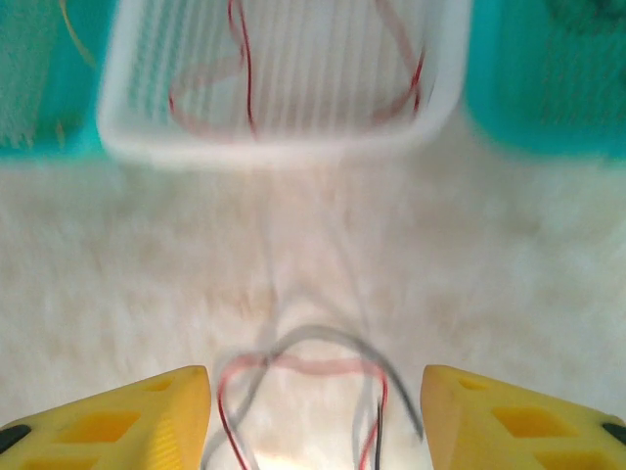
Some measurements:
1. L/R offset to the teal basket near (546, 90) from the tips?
0.169 meters right
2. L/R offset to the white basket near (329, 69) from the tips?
0.015 meters right
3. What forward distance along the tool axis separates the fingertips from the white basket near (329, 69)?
Around 0.304 meters
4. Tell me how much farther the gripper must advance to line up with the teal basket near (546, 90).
Around 0.225 meters
